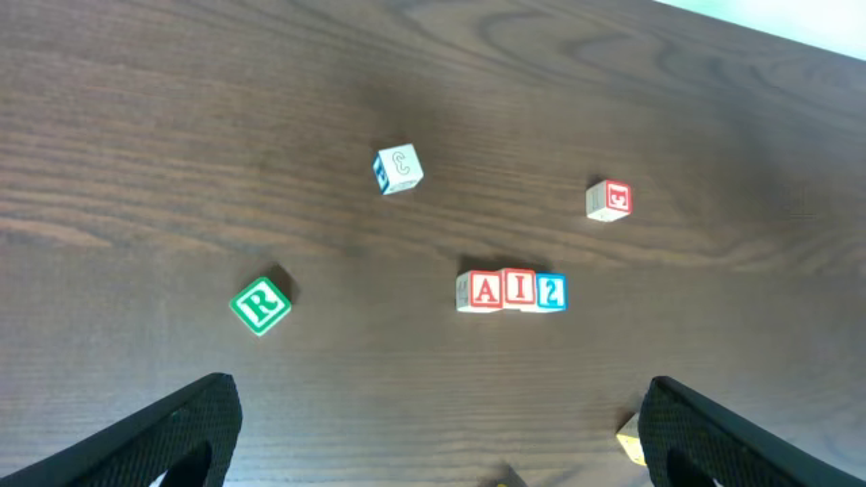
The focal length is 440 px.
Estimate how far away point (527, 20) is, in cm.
47.5
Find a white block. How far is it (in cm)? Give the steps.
Location: (479, 283)
Endpoints: (456, 291), (501, 291)
Size in pixels = 501 - 456 = 45 px
Physical size: about 3.7 cm
Distance = focal length * physical size / size in pixels = 440 * 3.7 / 45 = 36.2 cm
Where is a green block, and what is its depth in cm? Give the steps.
Location: (260, 305)
Endpoints: (242, 321), (278, 290)
Size in pixels = sqrt((278 - 242)^2 + (321 - 290)^2) = 48 px
Physical size: about 3.0 cm
Distance = focal length * physical size / size in pixels = 440 * 3.0 / 48 = 27.5 cm
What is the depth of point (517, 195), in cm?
42.0
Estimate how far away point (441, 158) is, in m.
0.40
